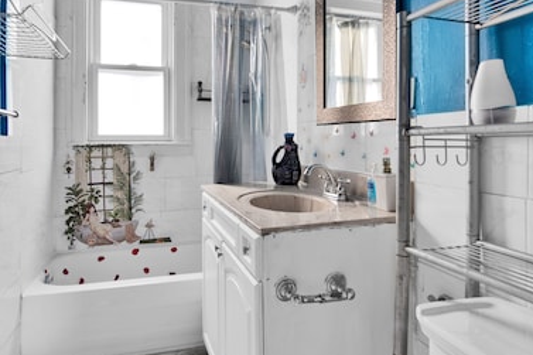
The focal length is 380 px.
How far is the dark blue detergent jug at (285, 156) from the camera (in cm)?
199.0
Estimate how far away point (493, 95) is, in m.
0.880
